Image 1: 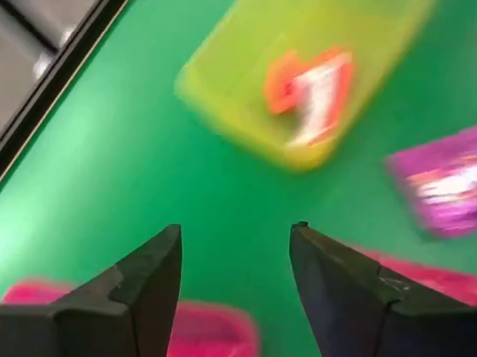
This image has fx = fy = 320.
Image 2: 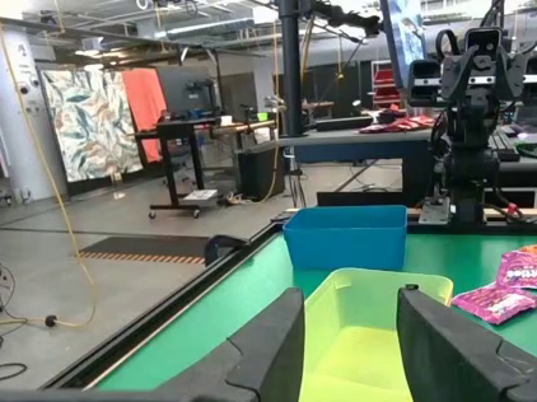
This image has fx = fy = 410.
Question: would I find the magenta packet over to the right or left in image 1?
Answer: Right

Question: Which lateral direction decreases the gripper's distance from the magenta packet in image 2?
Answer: Right

